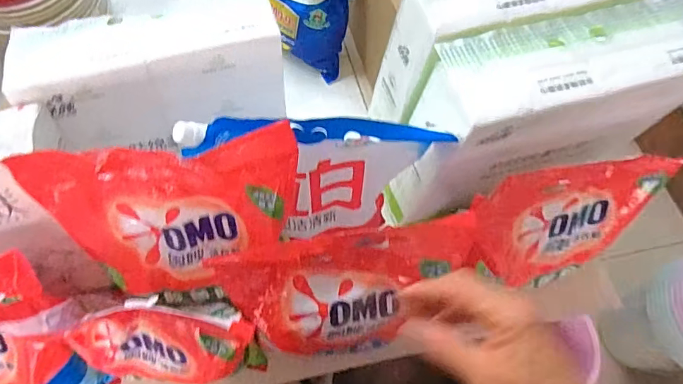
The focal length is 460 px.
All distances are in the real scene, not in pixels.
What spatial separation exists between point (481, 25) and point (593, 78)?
0.129 m

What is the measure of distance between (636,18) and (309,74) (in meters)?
0.533

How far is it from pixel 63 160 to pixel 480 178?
507mm

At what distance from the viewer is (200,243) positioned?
0.508 meters

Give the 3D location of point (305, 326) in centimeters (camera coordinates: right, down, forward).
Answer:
(-4.6, 16.0, 55.7)

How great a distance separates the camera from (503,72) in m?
0.520

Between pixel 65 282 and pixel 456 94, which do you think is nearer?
pixel 456 94

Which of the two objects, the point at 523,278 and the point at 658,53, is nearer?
the point at 658,53

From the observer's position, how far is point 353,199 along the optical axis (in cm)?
64.4

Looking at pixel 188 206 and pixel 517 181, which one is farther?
pixel 517 181

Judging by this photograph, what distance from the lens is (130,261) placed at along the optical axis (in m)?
0.519

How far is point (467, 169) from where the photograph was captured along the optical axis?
61.7 cm

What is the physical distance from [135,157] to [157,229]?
10.5 centimetres

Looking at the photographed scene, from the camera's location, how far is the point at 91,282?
610mm

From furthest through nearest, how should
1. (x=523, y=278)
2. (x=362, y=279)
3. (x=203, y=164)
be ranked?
(x=523, y=278), (x=362, y=279), (x=203, y=164)

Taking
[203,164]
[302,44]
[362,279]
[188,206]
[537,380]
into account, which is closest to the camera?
[537,380]

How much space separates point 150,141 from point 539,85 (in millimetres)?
461

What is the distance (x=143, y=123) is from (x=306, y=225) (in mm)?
258

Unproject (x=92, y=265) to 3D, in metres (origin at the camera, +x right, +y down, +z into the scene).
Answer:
(-0.339, 0.100, 0.592)

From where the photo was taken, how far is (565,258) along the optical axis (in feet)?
2.290

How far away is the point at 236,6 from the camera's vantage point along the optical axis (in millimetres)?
514

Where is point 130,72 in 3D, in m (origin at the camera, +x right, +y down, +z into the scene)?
(-0.234, -0.133, 0.478)

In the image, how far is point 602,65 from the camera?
539 millimetres
